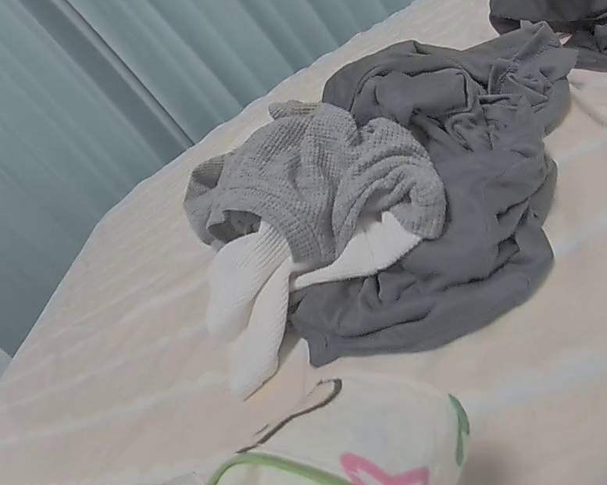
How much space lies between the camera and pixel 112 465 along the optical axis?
0.870 ft

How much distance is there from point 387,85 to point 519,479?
0.730ft

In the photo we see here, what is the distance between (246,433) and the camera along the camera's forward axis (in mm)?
234

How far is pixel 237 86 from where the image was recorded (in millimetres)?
1326

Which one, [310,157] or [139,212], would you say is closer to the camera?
[310,157]

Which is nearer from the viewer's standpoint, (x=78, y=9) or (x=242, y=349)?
(x=242, y=349)

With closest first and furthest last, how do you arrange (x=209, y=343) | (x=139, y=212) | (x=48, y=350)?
1. (x=209, y=343)
2. (x=48, y=350)
3. (x=139, y=212)

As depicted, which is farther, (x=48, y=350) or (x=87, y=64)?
(x=87, y=64)

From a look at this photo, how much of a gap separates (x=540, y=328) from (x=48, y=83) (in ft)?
5.115

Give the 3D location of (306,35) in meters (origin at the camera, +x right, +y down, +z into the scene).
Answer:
(0.035, -0.657, 1.269)

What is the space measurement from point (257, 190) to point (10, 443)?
465mm

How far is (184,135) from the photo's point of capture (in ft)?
4.528

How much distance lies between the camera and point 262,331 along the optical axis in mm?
272

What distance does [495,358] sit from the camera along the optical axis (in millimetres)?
194

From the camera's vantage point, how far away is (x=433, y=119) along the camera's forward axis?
0.267 metres

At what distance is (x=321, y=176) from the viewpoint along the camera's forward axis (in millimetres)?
267

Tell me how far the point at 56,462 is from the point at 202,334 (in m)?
0.201

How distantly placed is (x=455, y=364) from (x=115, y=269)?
631 millimetres

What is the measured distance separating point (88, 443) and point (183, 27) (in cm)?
127.0

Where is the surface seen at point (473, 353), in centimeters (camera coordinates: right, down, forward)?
(8.9, 5.3, 20.3)

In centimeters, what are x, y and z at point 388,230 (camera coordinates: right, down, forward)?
(5.0, -0.8, 24.3)

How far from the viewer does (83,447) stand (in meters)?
0.304

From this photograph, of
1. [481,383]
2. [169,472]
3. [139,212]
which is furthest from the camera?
[139,212]
